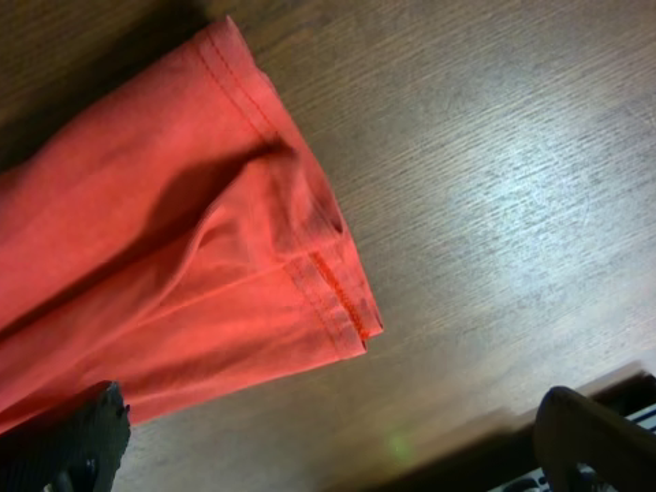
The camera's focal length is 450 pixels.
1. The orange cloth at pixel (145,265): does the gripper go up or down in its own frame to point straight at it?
The gripper should go down.
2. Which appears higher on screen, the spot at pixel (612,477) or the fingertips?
The fingertips are higher in the frame.
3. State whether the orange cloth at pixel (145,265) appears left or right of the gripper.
Left, that's it.
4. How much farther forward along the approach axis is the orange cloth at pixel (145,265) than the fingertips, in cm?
Around 10.9 centimeters forward.
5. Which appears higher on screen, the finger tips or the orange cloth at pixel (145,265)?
In the picture, the orange cloth at pixel (145,265) appears higher than the finger tips.
